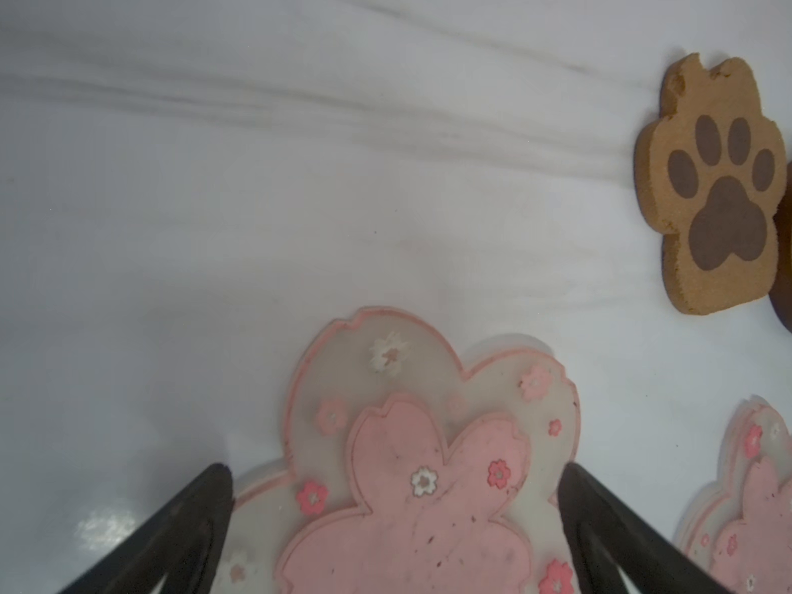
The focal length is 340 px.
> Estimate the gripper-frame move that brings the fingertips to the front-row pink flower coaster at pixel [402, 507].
0.1 inches to the right; 1.2 inches down; 0.6 inches forward.
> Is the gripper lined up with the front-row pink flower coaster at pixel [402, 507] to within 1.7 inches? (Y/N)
Y.
